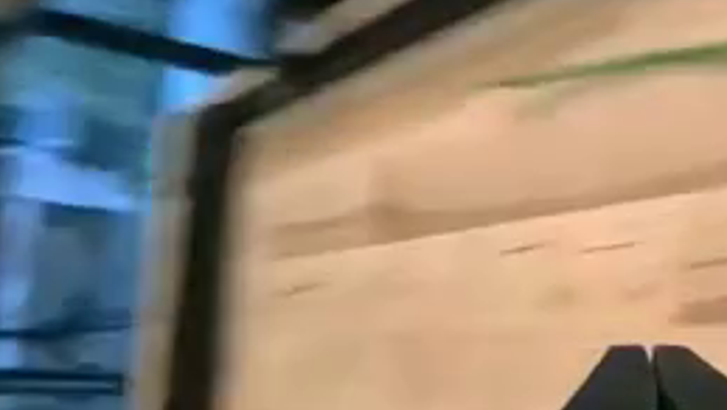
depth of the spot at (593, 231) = 317 millimetres
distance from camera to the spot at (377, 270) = 458 millimetres
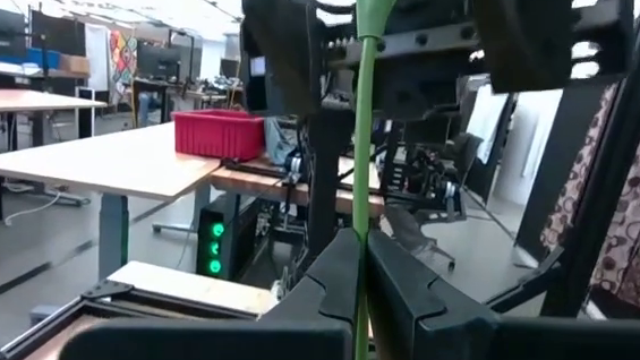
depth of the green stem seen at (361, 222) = 112 millimetres
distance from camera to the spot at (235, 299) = 686 millimetres
